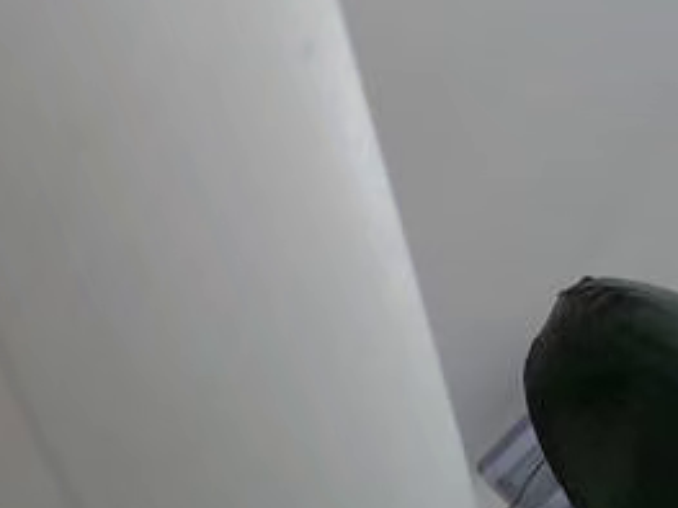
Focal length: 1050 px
Q: Say the depth of pixel (576, 328). Tell me briefly.
A: 93 mm or so.
Q: Can you tell how far pixel (581, 442) is from the camera? Tell me briefly.
A: Depth: 89 mm.
Q: As seen in the photo, which lies farther from the camera: pixel (627, 344) or pixel (354, 107)? Tell me briefly.
A: Pixel (627, 344) lies farther out.
Q: If I'm looking through this camera, how far away is pixel (604, 449)? Tell me briefly.
A: Around 84 mm.
Q: Camera distance of pixel (390, 465)? Tell me briefly.
A: The camera is 57 mm from pixel (390, 465).
Q: Need depth of pixel (50, 107) from the camera. Tell me briefly.
A: Estimated at 50 mm.
